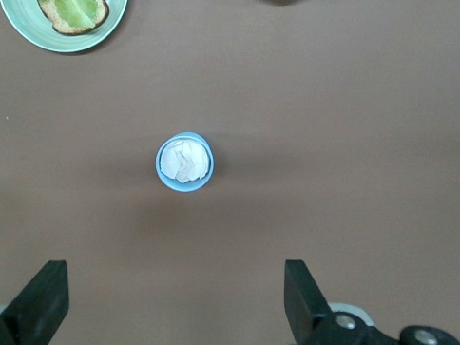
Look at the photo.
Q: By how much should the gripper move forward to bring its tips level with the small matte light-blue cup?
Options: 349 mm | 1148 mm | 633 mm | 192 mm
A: 349 mm
